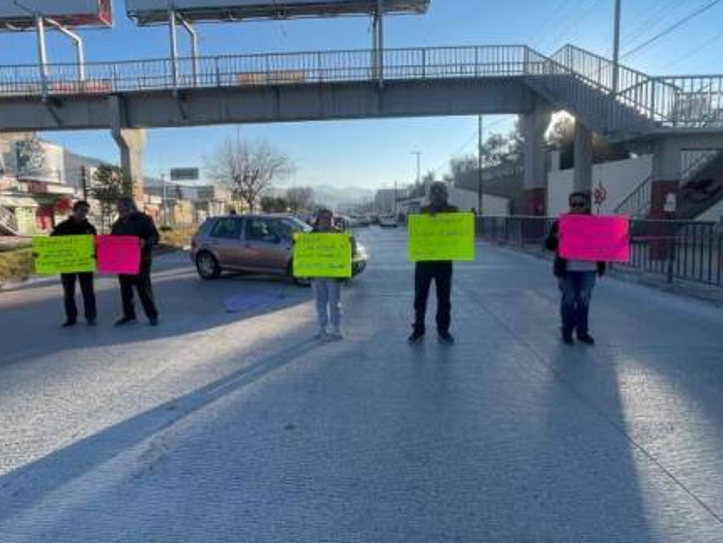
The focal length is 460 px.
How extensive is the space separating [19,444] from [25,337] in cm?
356

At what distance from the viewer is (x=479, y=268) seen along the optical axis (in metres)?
12.7

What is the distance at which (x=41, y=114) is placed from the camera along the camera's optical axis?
19.3 m

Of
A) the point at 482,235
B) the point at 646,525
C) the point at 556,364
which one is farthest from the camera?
the point at 482,235

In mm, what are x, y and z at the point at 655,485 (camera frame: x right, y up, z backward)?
(1689, -1227, -2767)

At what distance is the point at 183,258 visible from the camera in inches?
662

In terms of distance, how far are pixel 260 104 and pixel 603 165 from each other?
747 inches

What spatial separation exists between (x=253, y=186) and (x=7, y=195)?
19.9 metres

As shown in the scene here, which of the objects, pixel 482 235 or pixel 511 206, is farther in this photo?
pixel 511 206

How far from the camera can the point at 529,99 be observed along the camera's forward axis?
1972cm

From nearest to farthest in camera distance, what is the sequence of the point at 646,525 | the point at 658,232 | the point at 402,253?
the point at 646,525, the point at 658,232, the point at 402,253

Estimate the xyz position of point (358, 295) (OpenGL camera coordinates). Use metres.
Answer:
(-0.06, -0.45, -8.75)

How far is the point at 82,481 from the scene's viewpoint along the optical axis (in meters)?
2.73

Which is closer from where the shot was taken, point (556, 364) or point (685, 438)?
point (685, 438)

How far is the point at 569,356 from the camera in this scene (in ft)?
17.0

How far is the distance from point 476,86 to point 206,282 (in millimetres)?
14892

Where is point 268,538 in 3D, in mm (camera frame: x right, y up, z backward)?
(-457, -1298, -2263)

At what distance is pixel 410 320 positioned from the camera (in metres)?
6.78

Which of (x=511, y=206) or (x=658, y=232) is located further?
(x=511, y=206)

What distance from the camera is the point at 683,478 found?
2.84 metres

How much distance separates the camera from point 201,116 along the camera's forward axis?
64.8 feet

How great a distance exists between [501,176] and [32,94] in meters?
35.0

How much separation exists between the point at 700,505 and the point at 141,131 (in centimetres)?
2395
